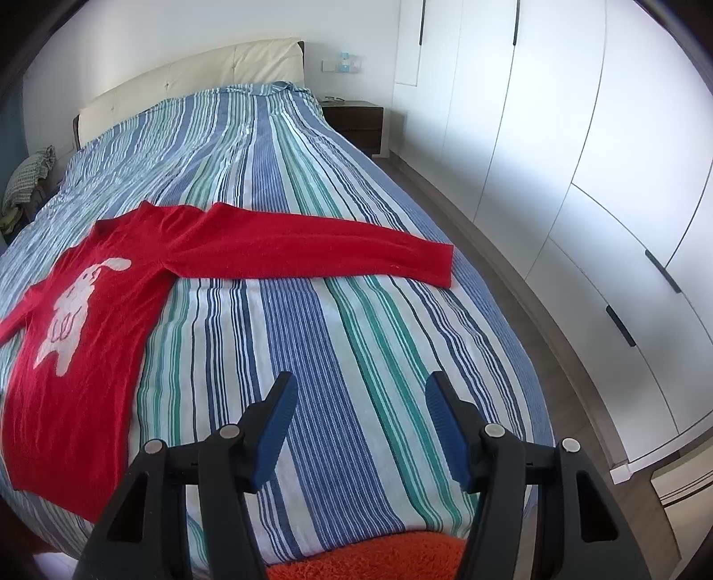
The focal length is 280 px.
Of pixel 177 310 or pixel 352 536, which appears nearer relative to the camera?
pixel 352 536

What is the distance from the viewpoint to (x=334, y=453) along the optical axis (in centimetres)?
17.2

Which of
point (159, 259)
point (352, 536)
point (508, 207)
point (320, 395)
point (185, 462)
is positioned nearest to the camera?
point (185, 462)

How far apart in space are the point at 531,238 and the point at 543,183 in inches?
8.69

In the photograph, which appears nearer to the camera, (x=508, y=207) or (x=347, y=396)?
(x=347, y=396)

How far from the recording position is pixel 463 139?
1042 millimetres

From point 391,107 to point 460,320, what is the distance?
6.485 feet

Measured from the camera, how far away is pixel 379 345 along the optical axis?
23.0cm

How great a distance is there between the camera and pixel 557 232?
0.726m

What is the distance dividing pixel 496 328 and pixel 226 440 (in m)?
0.260

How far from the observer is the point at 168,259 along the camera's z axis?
27.8cm

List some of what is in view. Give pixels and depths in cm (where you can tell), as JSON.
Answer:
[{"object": "sweater", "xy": [80, 321]}, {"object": "orange rug", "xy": [370, 558]}, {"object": "cover", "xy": [356, 312], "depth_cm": 25.2}, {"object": "dark nightstand", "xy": [356, 121], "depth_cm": 134.7}, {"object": "cream headboard", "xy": [191, 80]}]

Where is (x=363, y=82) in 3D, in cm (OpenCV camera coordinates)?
(3.7, -154.2, 141.3)

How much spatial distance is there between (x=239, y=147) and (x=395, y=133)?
4.746 feet

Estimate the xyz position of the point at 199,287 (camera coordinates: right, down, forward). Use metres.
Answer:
(-0.178, -0.022, 0.269)

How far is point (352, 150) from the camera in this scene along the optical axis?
559 millimetres

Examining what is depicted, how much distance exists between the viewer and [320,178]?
430 millimetres

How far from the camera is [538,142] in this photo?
2.184 ft
